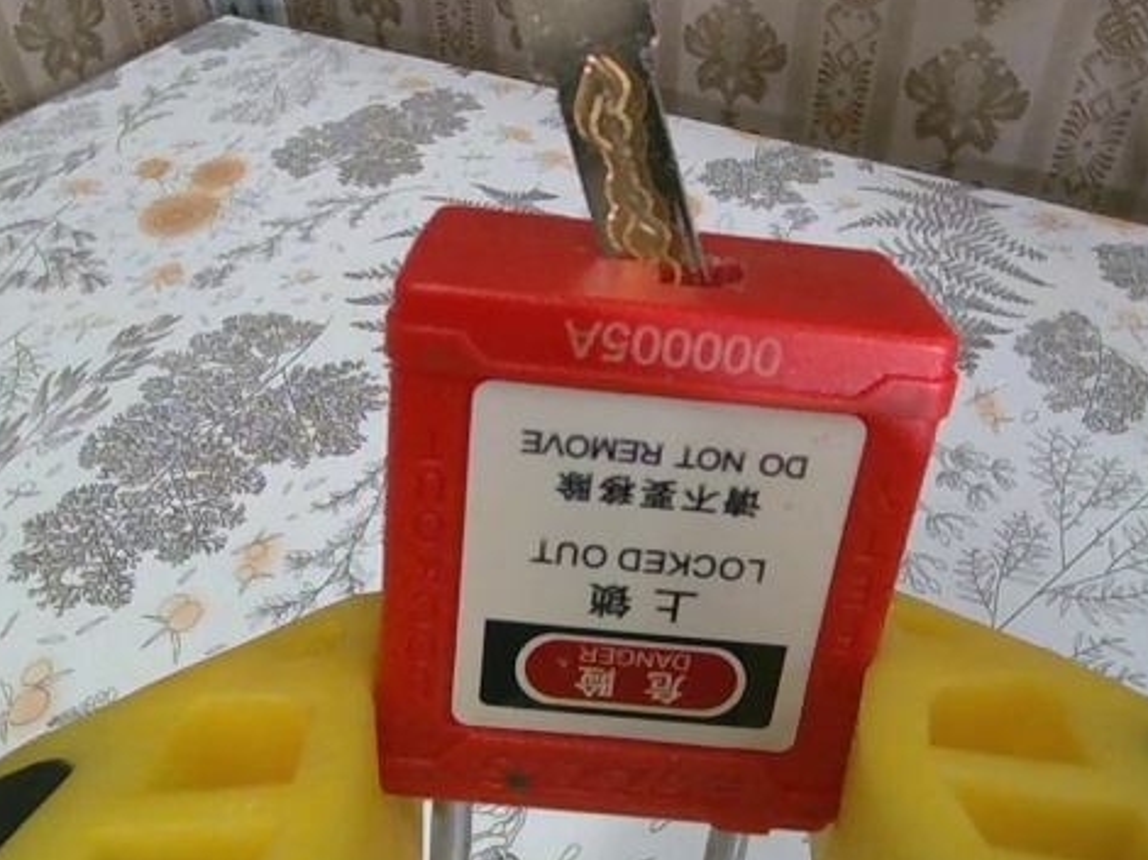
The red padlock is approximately 3.7 cm in width.
